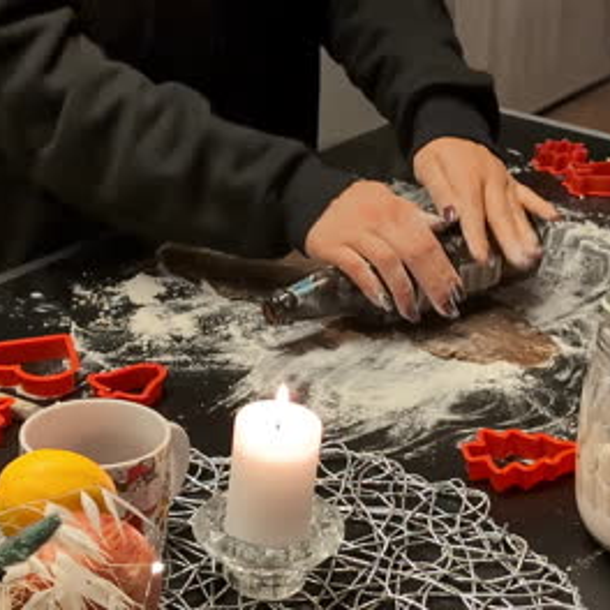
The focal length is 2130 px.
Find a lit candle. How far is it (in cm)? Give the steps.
Location: (273, 472)
Opposite edges: (264, 544), (283, 387)
Apparent span = sqrt((283 - 264)**2 + (544 - 387)**2) = 158 px
True span ~ 9.6 cm
Depth = focal length * true span / apparent span = 2130 * 9.6 / 158 = 129.4 cm
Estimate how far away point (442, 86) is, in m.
1.950
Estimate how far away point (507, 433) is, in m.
1.503
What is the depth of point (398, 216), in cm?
170.6
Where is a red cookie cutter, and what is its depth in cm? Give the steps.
Location: (523, 449)
Opposite edges: (460, 454), (576, 458)
Apparent span = sqrt((576 - 460)**2 + (458 - 454)**2) = 116 px
True span ~ 8.1 cm
Depth = focal length * true span / apparent span = 2130 * 8.1 / 116 = 148.7 cm
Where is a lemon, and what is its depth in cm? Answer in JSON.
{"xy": [45, 486], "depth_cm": 120.2}
